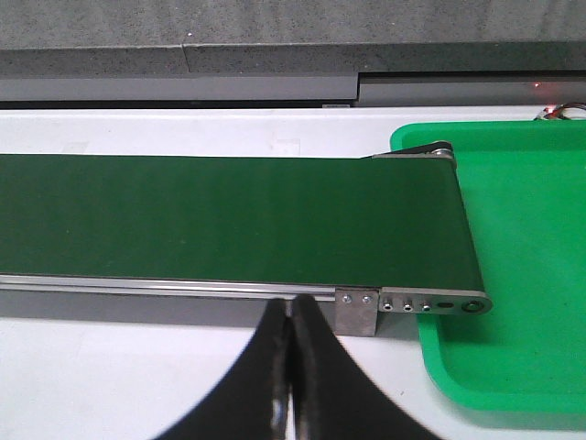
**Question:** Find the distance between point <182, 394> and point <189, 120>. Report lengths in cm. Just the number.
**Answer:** 36.6

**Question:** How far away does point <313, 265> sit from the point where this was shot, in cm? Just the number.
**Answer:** 35.3

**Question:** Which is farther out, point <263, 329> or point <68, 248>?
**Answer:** point <68, 248>

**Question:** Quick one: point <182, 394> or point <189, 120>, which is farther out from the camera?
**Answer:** point <189, 120>

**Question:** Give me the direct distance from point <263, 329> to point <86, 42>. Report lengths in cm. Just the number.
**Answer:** 61.6

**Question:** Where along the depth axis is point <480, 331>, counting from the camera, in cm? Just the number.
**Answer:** 37.4

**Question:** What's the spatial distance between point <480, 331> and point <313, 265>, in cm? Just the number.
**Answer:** 15.1

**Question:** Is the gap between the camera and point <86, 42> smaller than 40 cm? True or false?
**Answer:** False.

